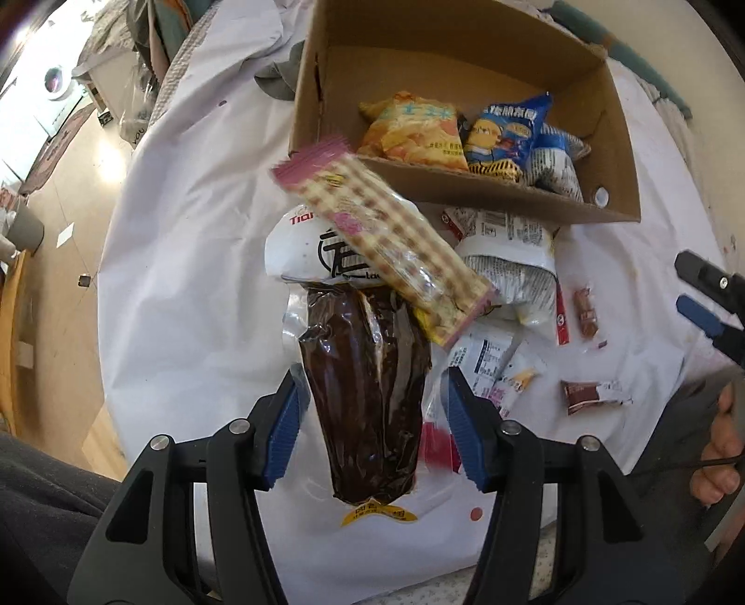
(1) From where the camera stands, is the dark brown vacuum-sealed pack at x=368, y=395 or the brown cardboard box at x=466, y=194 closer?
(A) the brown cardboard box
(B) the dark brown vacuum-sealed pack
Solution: B
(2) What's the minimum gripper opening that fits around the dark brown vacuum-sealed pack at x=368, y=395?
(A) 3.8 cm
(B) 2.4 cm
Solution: A
